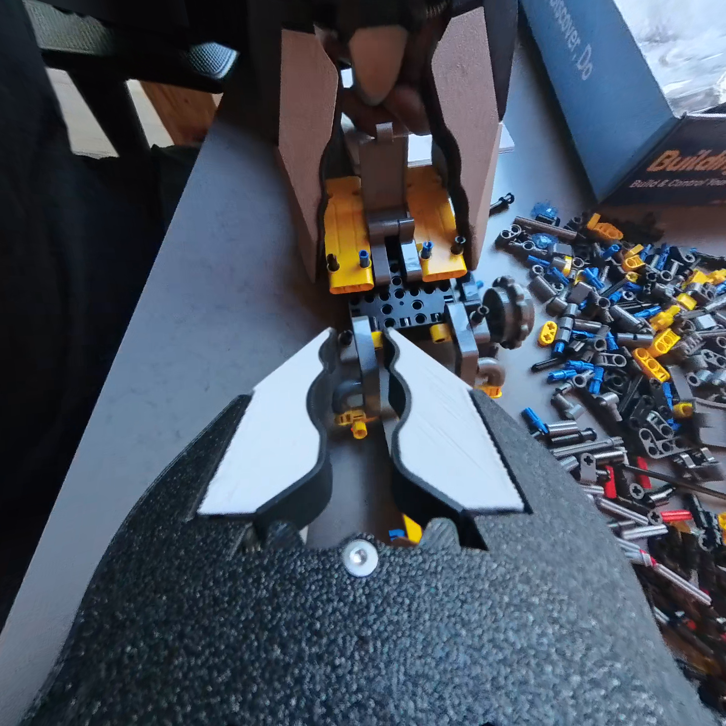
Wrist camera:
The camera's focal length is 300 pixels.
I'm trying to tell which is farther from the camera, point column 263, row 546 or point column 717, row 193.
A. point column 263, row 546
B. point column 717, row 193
B

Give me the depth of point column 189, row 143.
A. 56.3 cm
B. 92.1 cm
B

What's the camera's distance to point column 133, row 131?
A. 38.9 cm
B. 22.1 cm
A

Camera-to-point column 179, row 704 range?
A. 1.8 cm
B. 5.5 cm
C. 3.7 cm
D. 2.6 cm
C

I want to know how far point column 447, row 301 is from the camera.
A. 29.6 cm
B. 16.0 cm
B

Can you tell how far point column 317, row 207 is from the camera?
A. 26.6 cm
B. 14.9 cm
B

